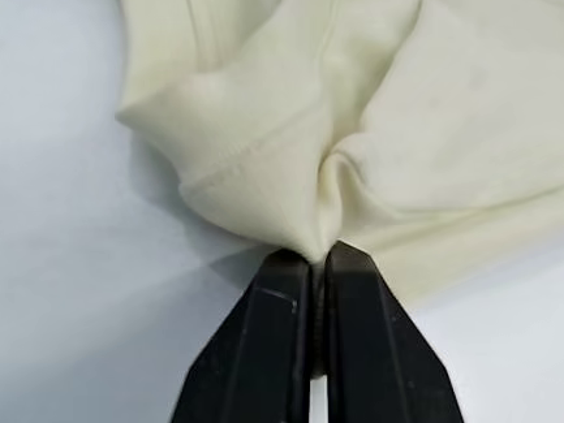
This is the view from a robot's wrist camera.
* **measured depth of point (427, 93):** 10.9 cm
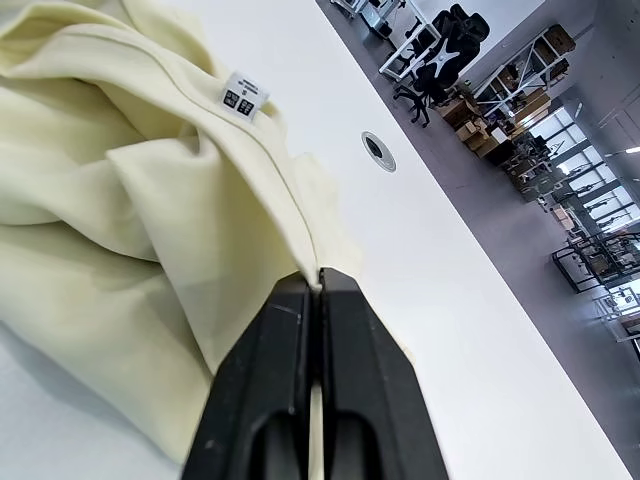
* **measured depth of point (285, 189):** 11.6 cm
